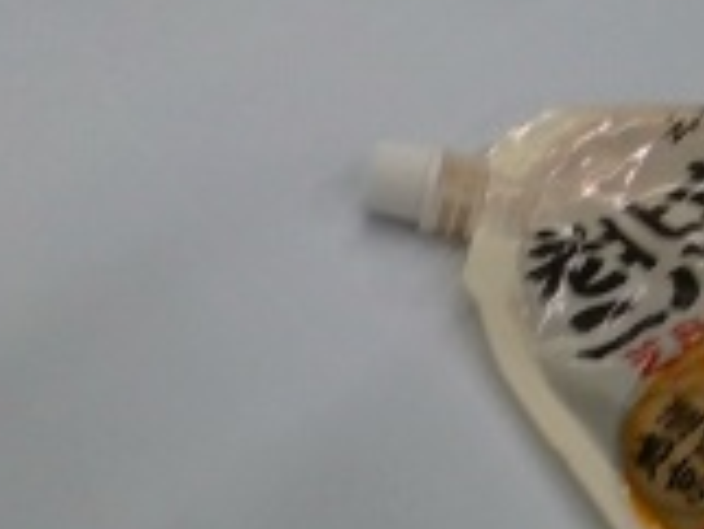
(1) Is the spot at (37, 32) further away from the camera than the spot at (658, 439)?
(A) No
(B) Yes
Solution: (B) Yes
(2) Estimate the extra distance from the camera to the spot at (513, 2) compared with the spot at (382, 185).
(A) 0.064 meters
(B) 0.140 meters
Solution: (A) 0.064 meters
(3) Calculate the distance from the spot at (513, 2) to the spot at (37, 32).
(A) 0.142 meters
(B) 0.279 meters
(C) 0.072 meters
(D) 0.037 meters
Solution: (A) 0.142 meters
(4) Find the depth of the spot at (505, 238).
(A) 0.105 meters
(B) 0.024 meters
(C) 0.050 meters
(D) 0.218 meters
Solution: (D) 0.218 meters
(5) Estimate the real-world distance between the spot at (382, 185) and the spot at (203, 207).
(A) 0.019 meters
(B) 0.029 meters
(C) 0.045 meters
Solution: (C) 0.045 meters
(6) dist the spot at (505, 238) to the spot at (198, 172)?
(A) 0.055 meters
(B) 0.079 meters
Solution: (B) 0.079 meters
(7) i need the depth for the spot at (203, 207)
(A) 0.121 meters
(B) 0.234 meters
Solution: (B) 0.234 meters
